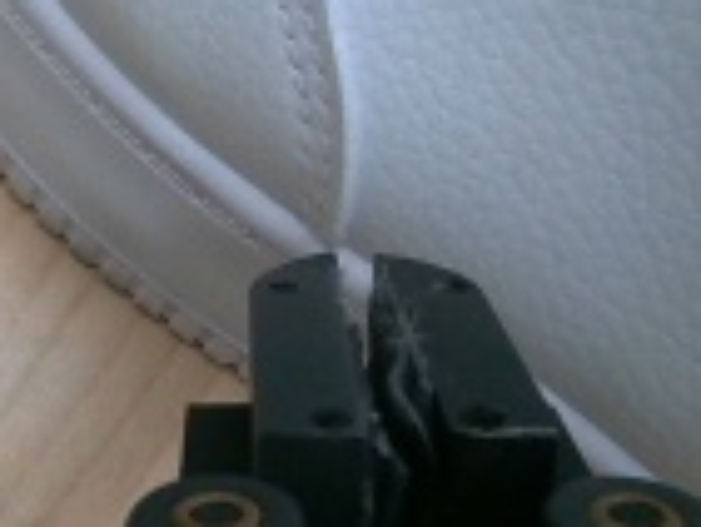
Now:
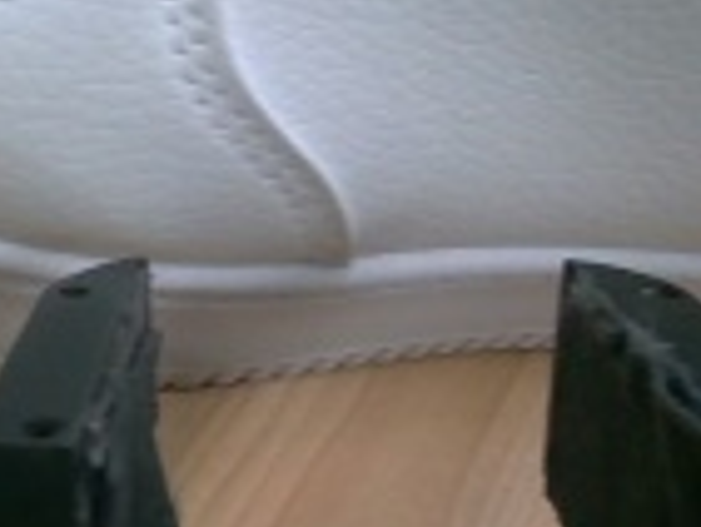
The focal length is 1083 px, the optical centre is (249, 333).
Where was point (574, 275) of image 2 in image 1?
on the gripper
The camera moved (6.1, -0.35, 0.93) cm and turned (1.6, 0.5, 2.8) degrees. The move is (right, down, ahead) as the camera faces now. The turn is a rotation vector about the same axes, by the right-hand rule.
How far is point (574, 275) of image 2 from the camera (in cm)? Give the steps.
Match in image 1: it moves with the camera, so can't triangulate
Estimated depth ≈ 10.1 cm
